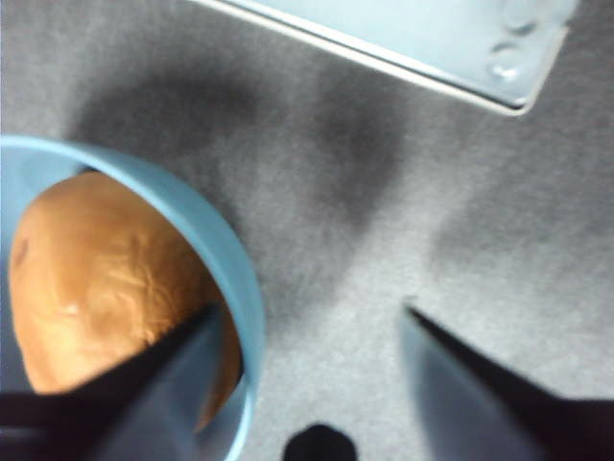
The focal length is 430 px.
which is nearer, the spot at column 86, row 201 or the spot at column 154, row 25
The spot at column 86, row 201.
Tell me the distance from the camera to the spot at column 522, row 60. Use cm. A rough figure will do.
13 cm.
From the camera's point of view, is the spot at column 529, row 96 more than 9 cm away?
Yes.
